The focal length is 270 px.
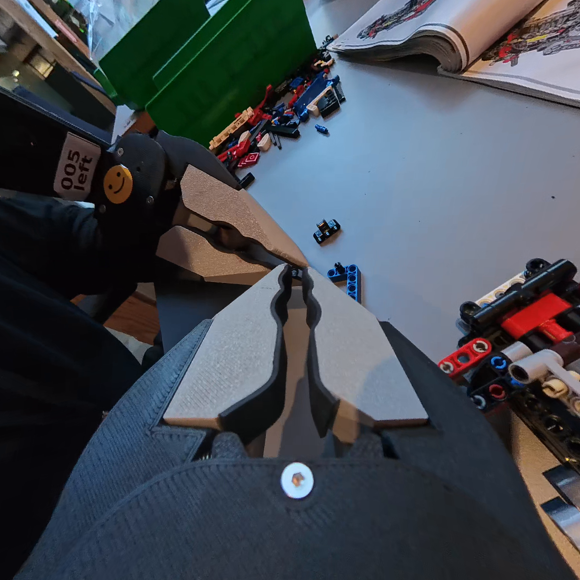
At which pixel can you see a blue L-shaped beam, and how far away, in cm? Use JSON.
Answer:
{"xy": [348, 280], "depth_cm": 18.8}

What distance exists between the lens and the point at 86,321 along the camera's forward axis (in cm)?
30.7

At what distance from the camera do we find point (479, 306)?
0.126 m

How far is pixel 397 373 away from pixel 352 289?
4.52 inches

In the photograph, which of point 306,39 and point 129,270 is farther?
point 306,39

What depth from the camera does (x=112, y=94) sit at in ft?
2.340

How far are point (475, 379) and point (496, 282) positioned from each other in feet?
0.221

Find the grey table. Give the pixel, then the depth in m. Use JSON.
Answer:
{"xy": [427, 167], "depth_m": 0.208}

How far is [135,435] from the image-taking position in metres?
0.061

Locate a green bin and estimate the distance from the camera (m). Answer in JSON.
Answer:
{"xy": [211, 53], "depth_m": 0.396}

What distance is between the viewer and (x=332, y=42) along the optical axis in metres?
0.415

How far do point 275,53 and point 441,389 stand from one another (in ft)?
1.725

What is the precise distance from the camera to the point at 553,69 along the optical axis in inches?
7.20

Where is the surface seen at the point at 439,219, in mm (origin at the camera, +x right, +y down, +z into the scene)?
(102, -48, 182)

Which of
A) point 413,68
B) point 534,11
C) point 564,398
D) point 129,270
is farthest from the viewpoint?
point 129,270

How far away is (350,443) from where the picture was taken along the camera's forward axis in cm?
7.1

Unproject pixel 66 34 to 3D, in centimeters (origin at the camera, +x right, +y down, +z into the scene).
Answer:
(-349.4, -399.0, 440.0)

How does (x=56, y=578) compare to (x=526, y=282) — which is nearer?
(x=56, y=578)

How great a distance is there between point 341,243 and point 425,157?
9.5 cm

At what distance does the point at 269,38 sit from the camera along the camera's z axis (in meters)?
0.407
